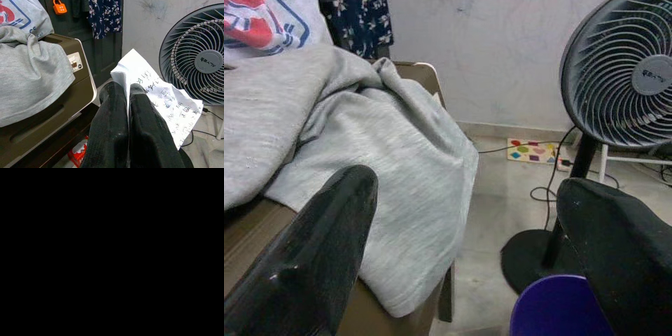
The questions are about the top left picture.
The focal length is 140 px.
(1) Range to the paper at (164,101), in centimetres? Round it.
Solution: 12 centimetres
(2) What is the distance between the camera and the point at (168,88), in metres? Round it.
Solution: 0.12 metres
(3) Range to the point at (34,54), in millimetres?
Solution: 284 millimetres
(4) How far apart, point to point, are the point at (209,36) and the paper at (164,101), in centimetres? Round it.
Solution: 33 centimetres
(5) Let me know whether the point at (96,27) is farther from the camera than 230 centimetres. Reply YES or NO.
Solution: NO
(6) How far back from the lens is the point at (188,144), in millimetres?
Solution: 896 millimetres
